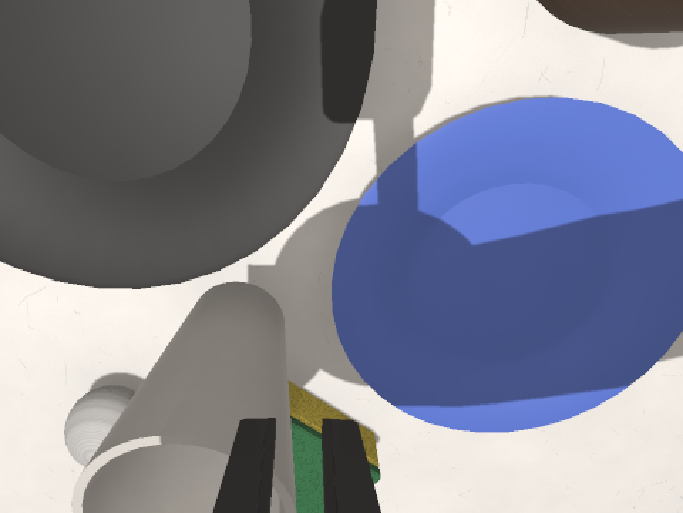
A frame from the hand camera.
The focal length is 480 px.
distance camera to the surface at (6, 402): 249 millimeters
the cup at (198, 409) observed depth: 135 millimeters
the surface at (645, 133) depth (from camera): 195 millimeters
camera range to the plate at (108, 124): 191 millimeters
d(the ball at (94, 419), the plate at (108, 124)): 133 millimeters
the ball at (94, 419) distance from viewpoint: 216 millimeters
